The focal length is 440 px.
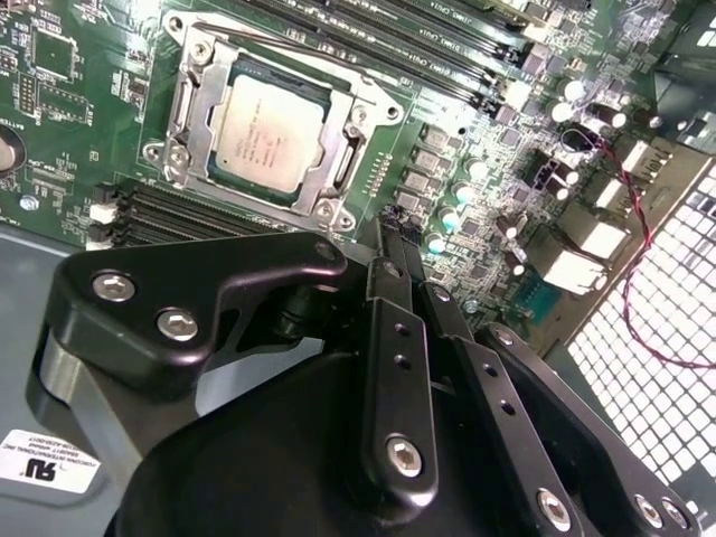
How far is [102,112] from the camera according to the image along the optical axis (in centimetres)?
19.2

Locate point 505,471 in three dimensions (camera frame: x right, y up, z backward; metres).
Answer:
(0.023, -0.032, -0.069)

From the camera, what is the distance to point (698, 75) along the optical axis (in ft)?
0.555

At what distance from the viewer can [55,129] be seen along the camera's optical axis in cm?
19.5

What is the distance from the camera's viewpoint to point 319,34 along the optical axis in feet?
0.575

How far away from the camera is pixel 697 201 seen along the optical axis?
168mm

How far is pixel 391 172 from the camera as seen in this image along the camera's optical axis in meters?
0.206

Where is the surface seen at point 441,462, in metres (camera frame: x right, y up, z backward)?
(0.014, -0.033, -0.074)

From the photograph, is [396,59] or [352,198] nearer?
[396,59]

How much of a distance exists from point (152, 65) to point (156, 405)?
6.48 inches

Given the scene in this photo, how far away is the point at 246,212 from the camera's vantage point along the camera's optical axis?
8.50 inches

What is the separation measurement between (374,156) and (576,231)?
9.9 centimetres

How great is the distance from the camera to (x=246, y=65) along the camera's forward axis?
17.8 centimetres

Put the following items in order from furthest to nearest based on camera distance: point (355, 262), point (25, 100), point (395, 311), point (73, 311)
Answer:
1. point (25, 100)
2. point (355, 262)
3. point (395, 311)
4. point (73, 311)

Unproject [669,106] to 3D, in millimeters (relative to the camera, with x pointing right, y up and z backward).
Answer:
(133, 68, -185)

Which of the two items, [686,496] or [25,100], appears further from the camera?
[25,100]

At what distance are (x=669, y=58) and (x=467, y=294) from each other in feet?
0.447

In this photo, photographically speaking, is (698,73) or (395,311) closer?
(395,311)

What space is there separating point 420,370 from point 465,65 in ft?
0.473

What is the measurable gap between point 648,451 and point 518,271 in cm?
9.3

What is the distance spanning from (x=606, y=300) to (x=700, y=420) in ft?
0.214

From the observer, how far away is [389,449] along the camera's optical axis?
0.210ft

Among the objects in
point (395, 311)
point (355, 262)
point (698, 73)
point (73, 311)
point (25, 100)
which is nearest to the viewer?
point (73, 311)
